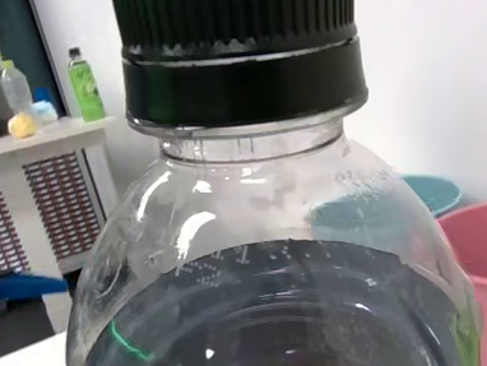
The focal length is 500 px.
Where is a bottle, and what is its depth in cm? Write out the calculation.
Position in the image: (80, 74)
Edge pixels: (71, 47), (95, 118)
Size in the image = √((95 - 71)² + (118 - 47)²) = 75 px
Real size ≈ 22.4 cm
Depth = focal length × real size / size in the image = 500 × 22.4 / 75 = 149.3 cm
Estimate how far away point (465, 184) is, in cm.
54.5
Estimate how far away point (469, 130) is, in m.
0.52
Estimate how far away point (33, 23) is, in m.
2.43
